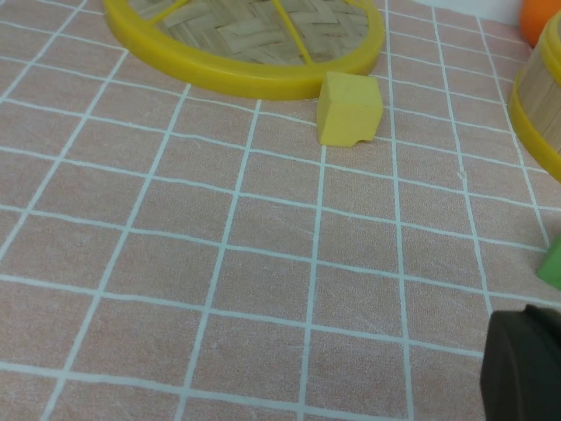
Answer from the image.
Do you think the surface at column 52, row 151 or the surface at column 78, row 321 is closer to the camera?
[1] the surface at column 52, row 151
[2] the surface at column 78, row 321
Answer: 2
Can you tell me whether the surface at column 522, row 64 or the surface at column 436, row 164 is closer to the camera?
[1] the surface at column 522, row 64
[2] the surface at column 436, row 164
Answer: 2
the camera and the surface at column 332, row 70 more than 10 in apart?
[1] No
[2] Yes
Answer: 2
What depth does the camera see the surface at column 172, row 28 at?
[1] 8.0 in
[2] 14.7 in
Answer: 2
